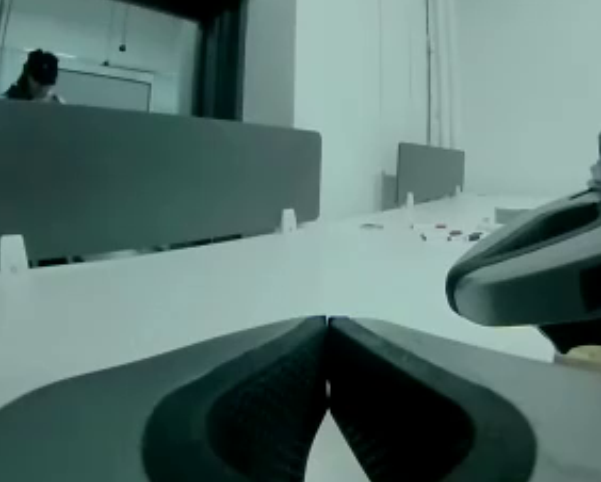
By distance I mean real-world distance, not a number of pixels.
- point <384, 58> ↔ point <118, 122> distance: 116.0cm.
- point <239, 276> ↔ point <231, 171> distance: 25.6cm.
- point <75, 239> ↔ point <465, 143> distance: 196.0cm.
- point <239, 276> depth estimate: 53.2cm.
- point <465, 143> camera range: 174.7cm.
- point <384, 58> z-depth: 121.2cm.
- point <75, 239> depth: 48.9cm.
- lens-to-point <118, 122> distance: 49.0cm.
